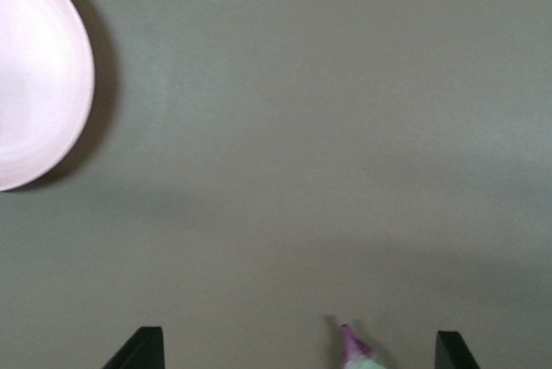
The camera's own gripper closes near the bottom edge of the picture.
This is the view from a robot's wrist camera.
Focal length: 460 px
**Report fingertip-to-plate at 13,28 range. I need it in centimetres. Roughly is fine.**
37

